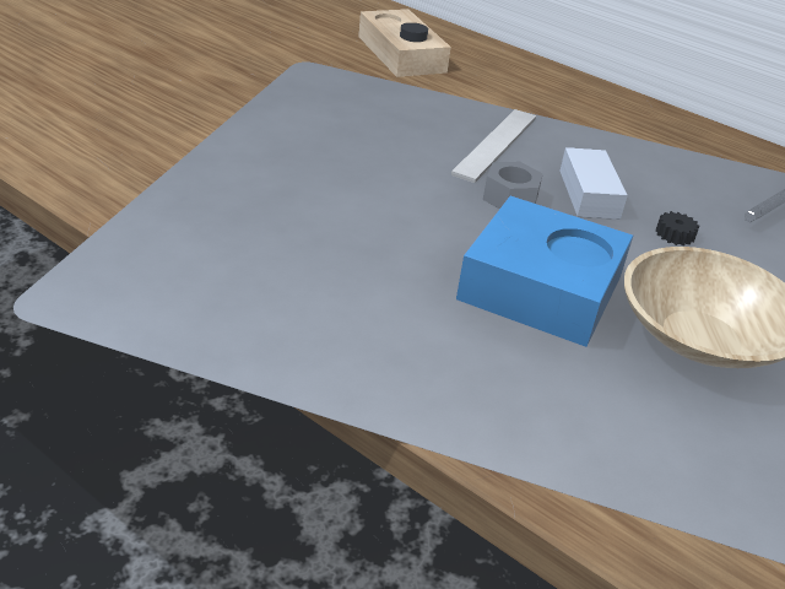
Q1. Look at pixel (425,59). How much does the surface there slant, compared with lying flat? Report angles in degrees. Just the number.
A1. 90

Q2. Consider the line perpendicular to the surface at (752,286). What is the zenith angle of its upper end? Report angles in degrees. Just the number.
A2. 51

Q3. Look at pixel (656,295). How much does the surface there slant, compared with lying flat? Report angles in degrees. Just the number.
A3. 40

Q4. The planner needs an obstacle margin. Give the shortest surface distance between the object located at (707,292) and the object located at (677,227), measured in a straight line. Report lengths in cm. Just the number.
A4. 5.4

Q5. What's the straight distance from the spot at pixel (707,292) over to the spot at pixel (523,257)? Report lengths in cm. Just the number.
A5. 12.9

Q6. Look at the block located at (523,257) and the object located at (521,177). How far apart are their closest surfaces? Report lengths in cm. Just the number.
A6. 3.4

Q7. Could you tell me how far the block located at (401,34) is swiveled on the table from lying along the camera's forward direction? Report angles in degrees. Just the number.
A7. 27

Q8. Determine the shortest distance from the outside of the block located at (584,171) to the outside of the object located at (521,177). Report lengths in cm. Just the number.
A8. 2.5

